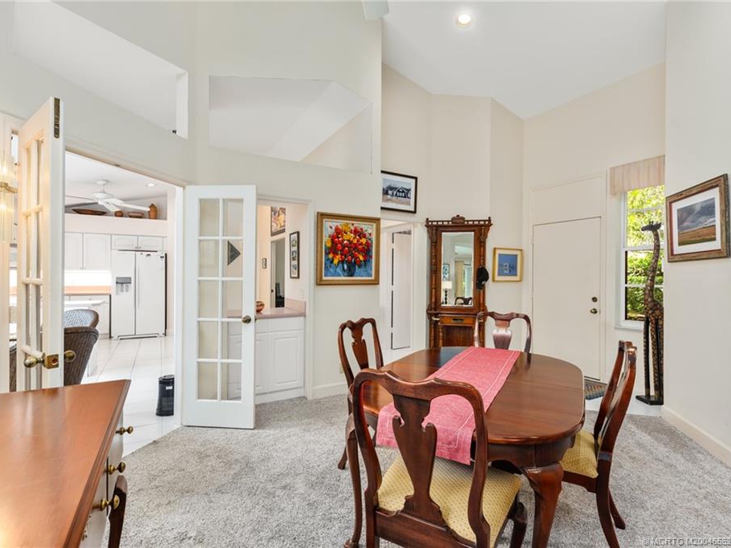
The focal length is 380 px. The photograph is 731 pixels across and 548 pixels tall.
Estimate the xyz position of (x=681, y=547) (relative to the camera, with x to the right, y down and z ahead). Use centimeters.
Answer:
(140, 121, 169)

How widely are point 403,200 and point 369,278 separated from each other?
116 cm

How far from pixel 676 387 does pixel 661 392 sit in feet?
2.02

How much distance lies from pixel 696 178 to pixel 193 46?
13.1 ft

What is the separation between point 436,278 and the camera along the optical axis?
467 centimetres

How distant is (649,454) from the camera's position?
257cm

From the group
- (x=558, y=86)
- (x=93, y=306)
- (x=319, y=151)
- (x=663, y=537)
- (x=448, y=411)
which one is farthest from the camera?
(x=93, y=306)

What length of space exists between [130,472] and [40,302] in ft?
4.03

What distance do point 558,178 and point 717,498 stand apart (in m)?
3.56

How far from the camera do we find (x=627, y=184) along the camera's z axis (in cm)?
399

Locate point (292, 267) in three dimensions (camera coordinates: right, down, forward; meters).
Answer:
(-0.91, -0.08, 4.67)

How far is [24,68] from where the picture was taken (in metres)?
1.90

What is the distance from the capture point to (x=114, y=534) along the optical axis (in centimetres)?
123

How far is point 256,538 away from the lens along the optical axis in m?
1.72

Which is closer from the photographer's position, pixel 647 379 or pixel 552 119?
pixel 647 379

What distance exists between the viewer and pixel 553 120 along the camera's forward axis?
4.74 m

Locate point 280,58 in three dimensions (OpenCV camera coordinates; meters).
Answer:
(-0.75, -1.89, 3.31)

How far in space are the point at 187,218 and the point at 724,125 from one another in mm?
3859

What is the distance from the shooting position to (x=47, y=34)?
2.46 meters

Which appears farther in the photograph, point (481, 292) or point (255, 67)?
point (481, 292)

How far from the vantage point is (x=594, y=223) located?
4328mm

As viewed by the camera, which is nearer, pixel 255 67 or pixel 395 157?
pixel 255 67

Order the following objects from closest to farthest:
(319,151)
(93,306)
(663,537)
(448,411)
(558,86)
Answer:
(448,411)
(663,537)
(558,86)
(319,151)
(93,306)
